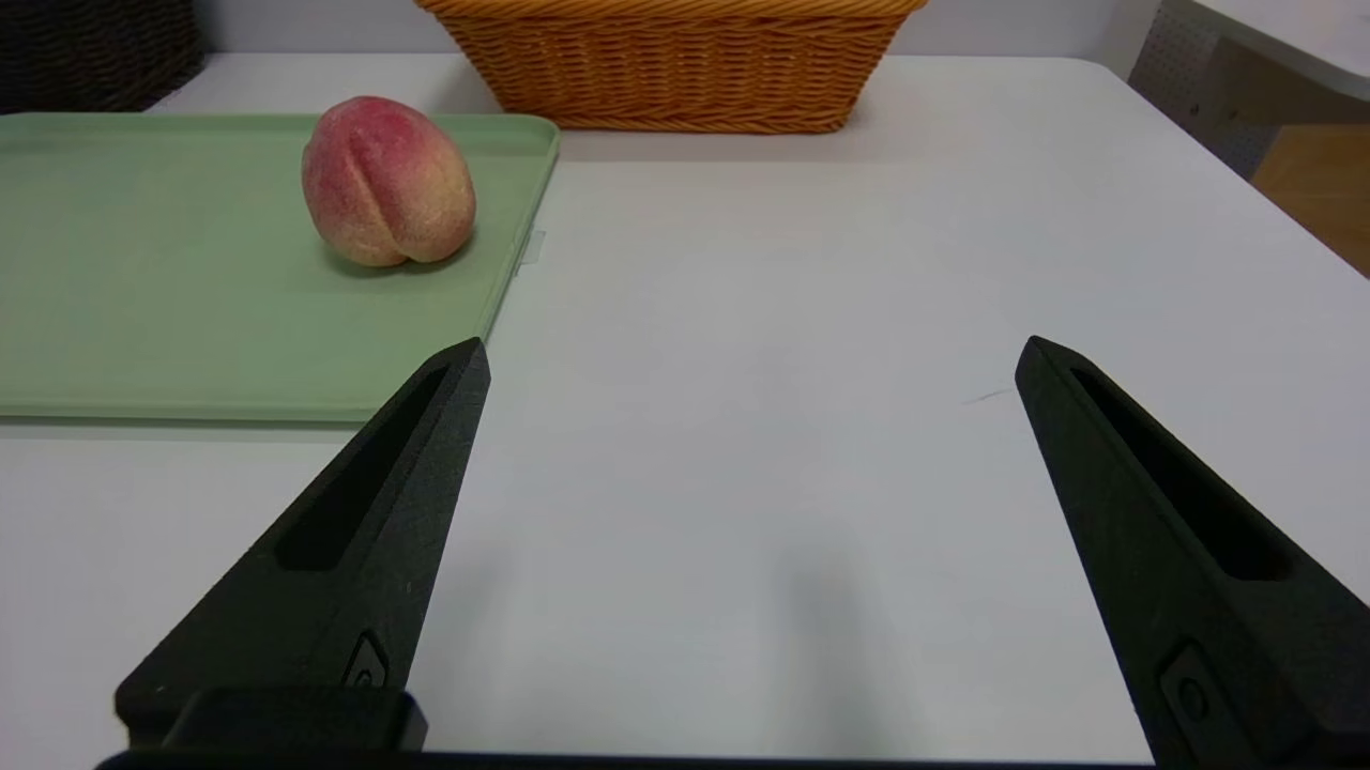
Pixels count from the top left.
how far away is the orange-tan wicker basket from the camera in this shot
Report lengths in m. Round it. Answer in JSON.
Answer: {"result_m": 0.41}
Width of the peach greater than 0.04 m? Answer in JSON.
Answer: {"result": true}
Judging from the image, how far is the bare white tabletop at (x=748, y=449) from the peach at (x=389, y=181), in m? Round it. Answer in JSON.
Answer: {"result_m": 0.19}
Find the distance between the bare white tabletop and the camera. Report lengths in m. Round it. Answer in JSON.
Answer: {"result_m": 0.25}
